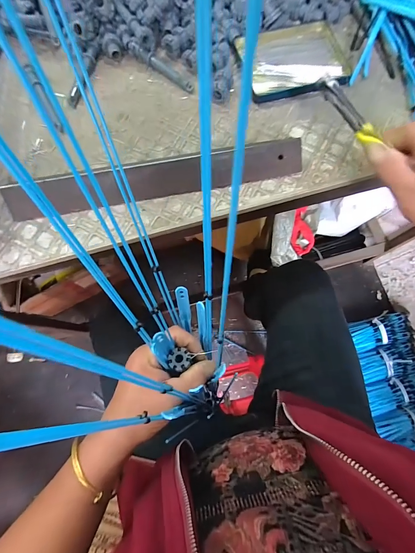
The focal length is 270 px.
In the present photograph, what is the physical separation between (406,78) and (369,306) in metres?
0.91

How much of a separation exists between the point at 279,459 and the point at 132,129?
385mm

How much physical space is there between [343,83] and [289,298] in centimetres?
31.7

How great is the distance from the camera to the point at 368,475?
0.18 meters

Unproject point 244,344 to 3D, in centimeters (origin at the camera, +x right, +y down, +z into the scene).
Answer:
(13.9, 25.5, 102.3)

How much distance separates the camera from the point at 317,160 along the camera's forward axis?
1.042 ft

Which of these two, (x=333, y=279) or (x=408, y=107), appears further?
(x=333, y=279)

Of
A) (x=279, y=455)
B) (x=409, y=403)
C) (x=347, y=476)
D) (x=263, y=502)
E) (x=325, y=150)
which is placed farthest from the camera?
(x=409, y=403)

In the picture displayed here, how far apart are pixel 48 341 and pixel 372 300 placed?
48.57 inches

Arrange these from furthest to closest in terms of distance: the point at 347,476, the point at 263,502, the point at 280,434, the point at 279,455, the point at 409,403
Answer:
the point at 409,403
the point at 280,434
the point at 279,455
the point at 263,502
the point at 347,476

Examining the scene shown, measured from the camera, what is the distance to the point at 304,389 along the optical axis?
1.289ft

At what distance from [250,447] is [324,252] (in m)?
0.90

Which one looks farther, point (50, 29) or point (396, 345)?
point (396, 345)

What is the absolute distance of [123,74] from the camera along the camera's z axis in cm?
35.3

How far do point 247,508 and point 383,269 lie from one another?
1122 millimetres

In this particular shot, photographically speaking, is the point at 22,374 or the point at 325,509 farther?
the point at 22,374

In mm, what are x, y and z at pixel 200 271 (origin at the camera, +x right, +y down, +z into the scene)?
(-27, -19, 1084)

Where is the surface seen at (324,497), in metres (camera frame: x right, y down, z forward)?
(0.085, 0.160, 0.198)

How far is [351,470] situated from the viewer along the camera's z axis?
7.13 inches

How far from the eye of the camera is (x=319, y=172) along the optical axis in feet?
1.03

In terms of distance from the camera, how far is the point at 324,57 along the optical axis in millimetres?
363

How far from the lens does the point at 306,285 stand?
0.47m

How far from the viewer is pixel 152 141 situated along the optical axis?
0.32 meters
